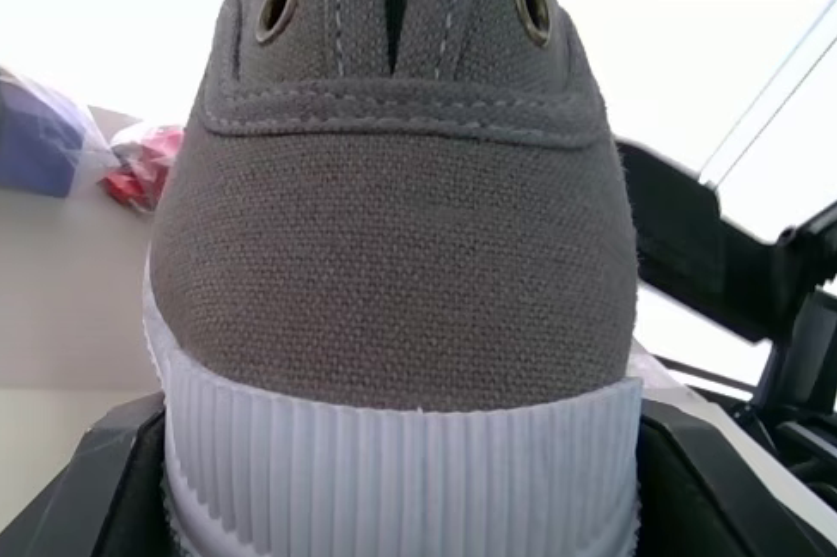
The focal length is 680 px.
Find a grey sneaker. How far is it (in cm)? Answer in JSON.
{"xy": [391, 289], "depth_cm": 6.5}
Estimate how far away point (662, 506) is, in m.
0.08
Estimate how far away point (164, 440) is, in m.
0.08
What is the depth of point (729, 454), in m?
0.07
